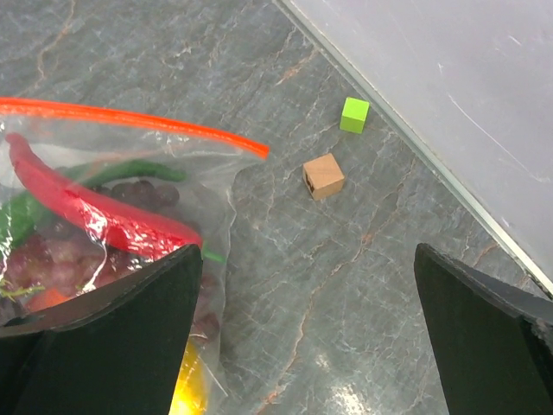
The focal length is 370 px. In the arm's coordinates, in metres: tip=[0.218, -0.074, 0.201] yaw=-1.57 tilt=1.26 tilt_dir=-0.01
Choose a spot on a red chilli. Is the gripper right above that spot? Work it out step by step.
Red chilli: at (136, 231)
Going straight down, the gripper lands at: (303, 308)
Gap right in the picture: about -0.113 m
Gap up in the picture: about 0.037 m
Picture right, in the arm's axes = (cos(yaw), sin(yaw)) = (cos(-1.57), sin(-1.57)) = (0.001, -1.000)
Picture up, in the arm's axes = (-sin(yaw), cos(yaw)) = (1.000, 0.001)
Move = gap right * picture right + gap up * picture up = -0.113 * (0.001, -1.000) + 0.037 * (1.000, 0.001) = (0.037, 0.113) m
Goal = tip + move = (0.218, -0.074) + (0.037, 0.113) = (0.255, 0.039) m
Length of the move = sqrt(0.037^2 + 0.113^2) = 0.119 m
Lined up (within 0.02 m)? 0.119 >= 0.02, so no
